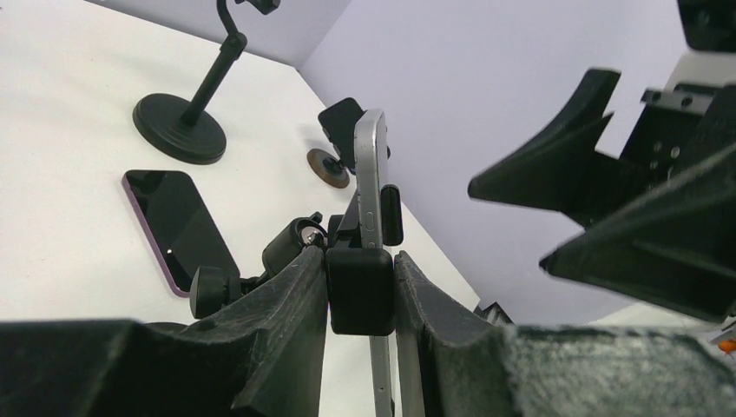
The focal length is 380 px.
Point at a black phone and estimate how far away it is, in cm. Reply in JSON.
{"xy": [185, 238], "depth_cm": 37.1}
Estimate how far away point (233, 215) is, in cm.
44.8
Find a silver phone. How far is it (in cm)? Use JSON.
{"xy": [371, 148], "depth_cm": 12.6}
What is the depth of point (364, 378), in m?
0.050
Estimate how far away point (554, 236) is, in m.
0.737
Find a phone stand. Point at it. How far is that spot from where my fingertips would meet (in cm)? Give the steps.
Where the fingertips would meet: pixel (361, 254), depth ~ 14.9 cm
Phone stand: pixel (174, 123), depth ~ 45.8 cm
Forward = object depth - fingertip depth = 45.8 - 14.9 = 30.9 cm
Right of the fingertips ~ -23.8 cm
Down from the fingertips ~ -12.5 cm
Straight-line distance = sqrt(forward**2 + right**2 + down**2) = sqrt(30.9**2 + (-23.8)**2 + (-12.5)**2) = 41.0 cm
